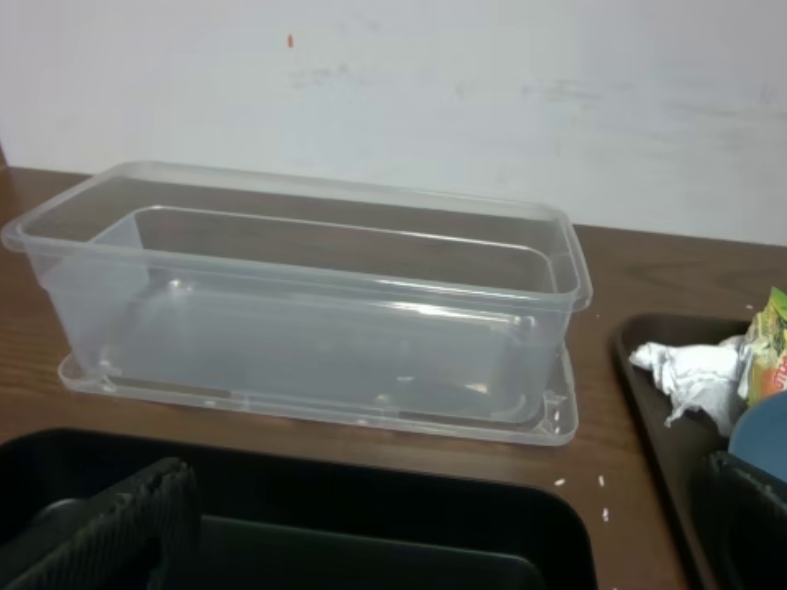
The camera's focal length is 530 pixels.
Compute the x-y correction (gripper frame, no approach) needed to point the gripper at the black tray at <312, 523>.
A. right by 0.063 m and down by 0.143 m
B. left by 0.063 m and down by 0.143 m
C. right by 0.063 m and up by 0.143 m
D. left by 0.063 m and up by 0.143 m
B.
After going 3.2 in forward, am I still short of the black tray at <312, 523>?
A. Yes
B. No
A.
